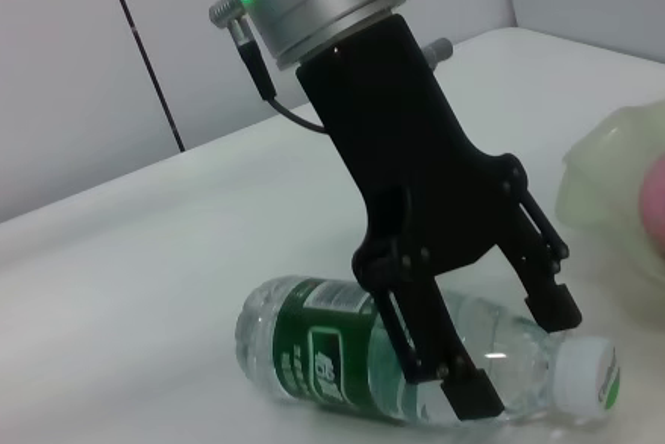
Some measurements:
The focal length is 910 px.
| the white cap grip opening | 26 millimeters |
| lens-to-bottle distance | 406 millimeters |
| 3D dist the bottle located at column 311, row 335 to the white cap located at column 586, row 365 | 120 millimeters |
